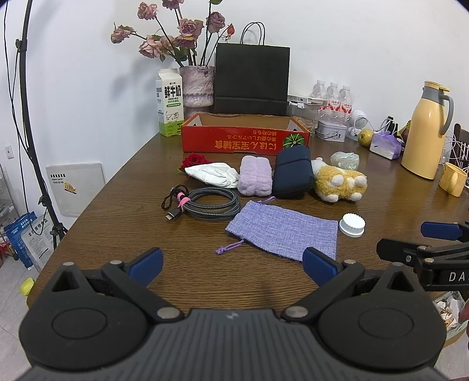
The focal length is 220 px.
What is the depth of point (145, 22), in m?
0.616
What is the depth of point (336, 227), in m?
0.286
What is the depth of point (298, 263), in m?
0.238
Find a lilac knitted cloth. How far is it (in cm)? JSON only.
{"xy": [282, 232], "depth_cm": 28.4}
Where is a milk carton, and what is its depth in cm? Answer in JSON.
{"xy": [170, 81], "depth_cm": 61.4}
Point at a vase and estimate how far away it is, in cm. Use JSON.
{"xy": [198, 78], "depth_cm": 64.8}
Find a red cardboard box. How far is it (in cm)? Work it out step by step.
Location: (205, 132)
Opposite edges: (181, 132), (309, 136)
Size in the image = √((309 − 181)² + (136 − 132)²) = 128 px
Actual size ≈ 32.2 cm
Distance = focal length × actual size / size in the image = 220 × 32.2 / 128 = 55.3 cm
